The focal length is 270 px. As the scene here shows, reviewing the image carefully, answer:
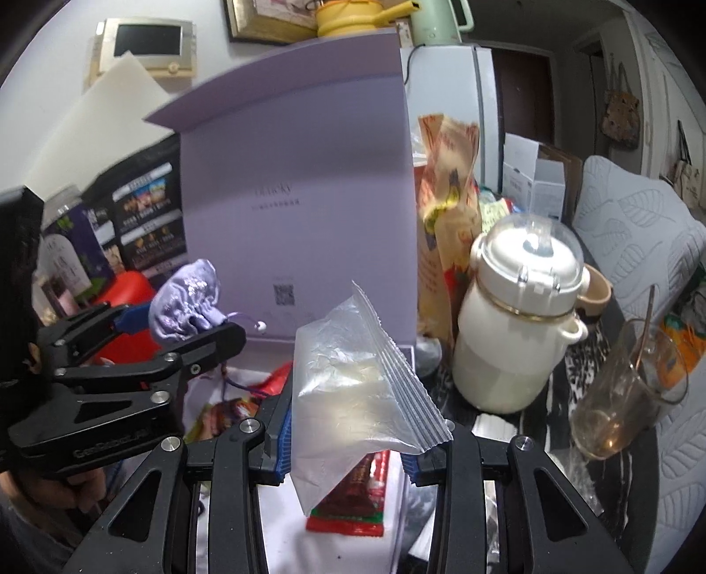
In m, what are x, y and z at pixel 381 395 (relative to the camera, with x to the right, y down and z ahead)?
(0.011, 0.031, 0.085)

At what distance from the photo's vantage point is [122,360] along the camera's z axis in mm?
179

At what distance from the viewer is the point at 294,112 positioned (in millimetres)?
179

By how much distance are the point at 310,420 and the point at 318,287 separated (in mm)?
149

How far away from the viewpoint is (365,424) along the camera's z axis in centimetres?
8.0

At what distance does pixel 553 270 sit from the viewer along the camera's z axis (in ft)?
0.417

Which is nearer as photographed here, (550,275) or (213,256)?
(550,275)

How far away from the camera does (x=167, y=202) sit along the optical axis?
0.747ft

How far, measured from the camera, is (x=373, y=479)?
17.5 cm

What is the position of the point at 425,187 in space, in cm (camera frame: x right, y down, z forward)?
(6.9, -10.0, 21.9)

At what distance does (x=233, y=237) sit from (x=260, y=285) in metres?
0.051

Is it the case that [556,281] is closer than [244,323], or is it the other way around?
[556,281]

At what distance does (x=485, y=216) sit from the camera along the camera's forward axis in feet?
1.348

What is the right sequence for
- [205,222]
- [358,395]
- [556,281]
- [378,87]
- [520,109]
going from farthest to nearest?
[520,109]
[205,222]
[378,87]
[556,281]
[358,395]

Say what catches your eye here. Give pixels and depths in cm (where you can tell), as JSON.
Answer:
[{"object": "spoon", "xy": [646, 328]}, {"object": "orange packet", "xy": [446, 199], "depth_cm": 17.9}, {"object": "white lidded pot", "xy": [521, 318], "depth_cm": 14.5}, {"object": "red sachet", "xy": [353, 504], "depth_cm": 15.5}, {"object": "clear zip bag", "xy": [353, 389]}]

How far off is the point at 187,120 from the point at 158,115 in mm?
32

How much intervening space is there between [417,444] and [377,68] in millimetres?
229

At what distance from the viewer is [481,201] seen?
1.691 feet
